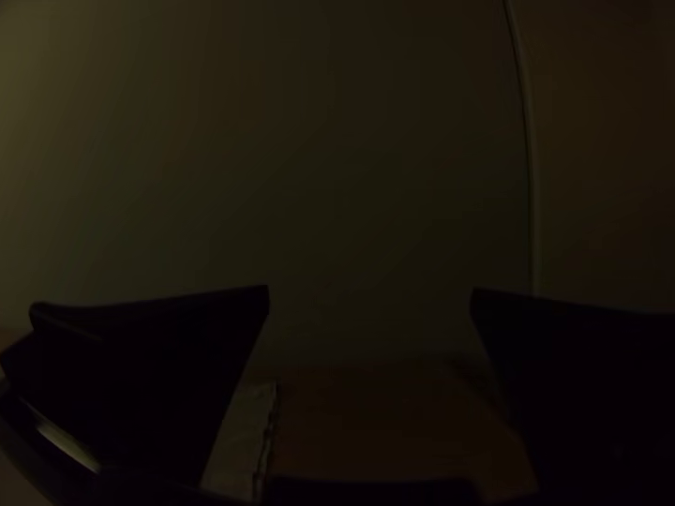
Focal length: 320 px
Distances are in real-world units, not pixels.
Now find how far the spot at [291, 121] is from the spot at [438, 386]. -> 531 mm
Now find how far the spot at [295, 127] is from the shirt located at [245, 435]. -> 514 mm
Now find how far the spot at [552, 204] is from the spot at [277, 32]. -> 718 mm
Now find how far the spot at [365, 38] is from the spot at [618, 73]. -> 677 mm
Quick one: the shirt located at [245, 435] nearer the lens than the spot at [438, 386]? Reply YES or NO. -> YES
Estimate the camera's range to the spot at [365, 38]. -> 559 mm
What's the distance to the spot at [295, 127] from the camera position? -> 566 mm
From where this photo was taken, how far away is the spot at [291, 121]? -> 563 mm
